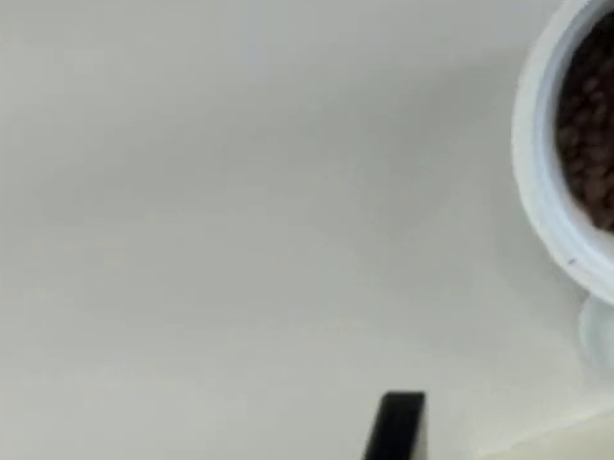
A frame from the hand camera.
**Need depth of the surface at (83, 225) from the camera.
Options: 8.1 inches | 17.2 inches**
17.2 inches

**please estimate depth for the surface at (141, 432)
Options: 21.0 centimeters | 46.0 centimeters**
46.0 centimeters

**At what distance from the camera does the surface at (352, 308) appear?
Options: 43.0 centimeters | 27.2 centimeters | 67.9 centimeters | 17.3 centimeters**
43.0 centimeters

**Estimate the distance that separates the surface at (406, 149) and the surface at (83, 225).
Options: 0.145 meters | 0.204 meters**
0.145 meters

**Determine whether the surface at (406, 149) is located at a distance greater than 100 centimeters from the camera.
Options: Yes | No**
No

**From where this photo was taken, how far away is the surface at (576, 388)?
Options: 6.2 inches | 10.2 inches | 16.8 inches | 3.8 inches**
16.8 inches

